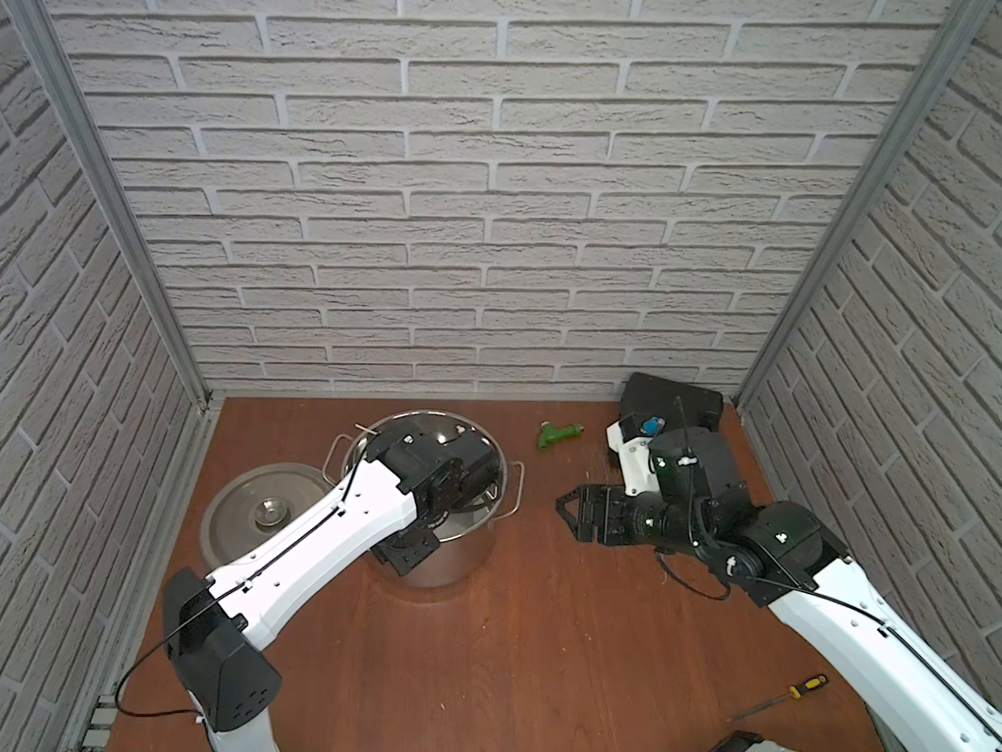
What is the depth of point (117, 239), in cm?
95.2
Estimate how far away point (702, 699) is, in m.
0.847
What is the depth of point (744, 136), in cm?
86.0
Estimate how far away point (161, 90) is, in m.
0.808
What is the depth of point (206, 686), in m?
0.453
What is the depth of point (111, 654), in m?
0.927
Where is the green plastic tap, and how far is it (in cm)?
(548, 433), 115.5 cm
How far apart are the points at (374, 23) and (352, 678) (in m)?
0.909
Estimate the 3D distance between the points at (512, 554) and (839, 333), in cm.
67.7
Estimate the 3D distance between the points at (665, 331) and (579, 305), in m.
0.193
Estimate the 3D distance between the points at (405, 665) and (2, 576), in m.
0.545
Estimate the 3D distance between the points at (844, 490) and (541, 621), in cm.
56.2
